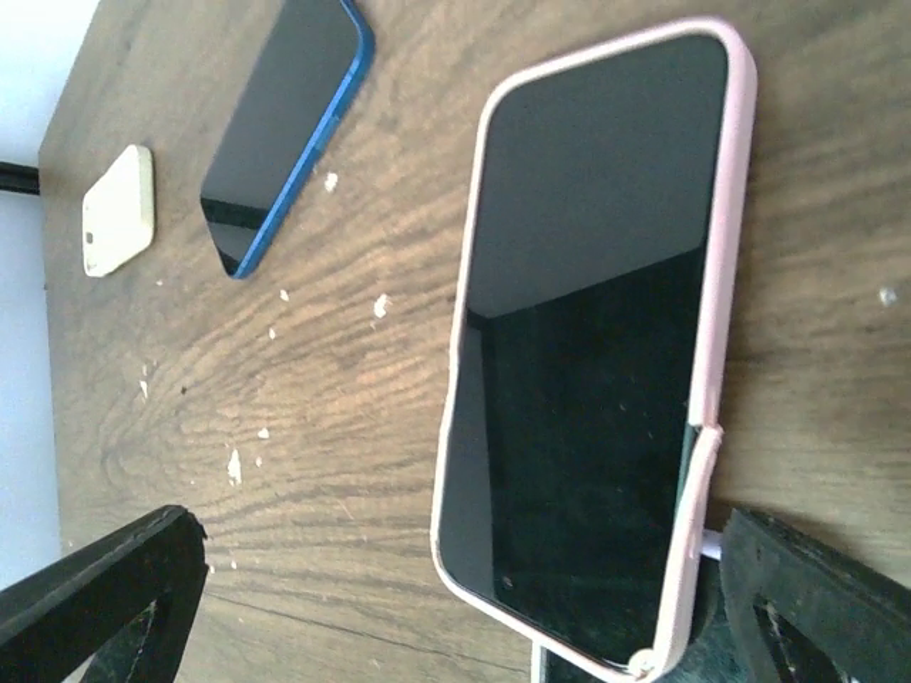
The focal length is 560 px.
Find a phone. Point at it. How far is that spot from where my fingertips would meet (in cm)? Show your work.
Where the fingertips would meet: at (461, 541), depth ≈ 9.5 cm
Phone: at (580, 433), depth ≈ 13.9 cm
Ahead = object depth − fingertip depth = 13.9 − 9.5 = 4.4 cm
Right of the fingertips ≈ 3.0 cm
Down from the fingertips ≈ -1.1 cm
Total distance = √(ahead² + right² + down²) = √(4.4² + 3.0² + (-1.1)²) = 5.4 cm
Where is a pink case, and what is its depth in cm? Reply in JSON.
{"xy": [659, 655], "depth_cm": 11.7}
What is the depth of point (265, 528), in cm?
29.2
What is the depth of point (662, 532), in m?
0.122
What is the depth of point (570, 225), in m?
0.145
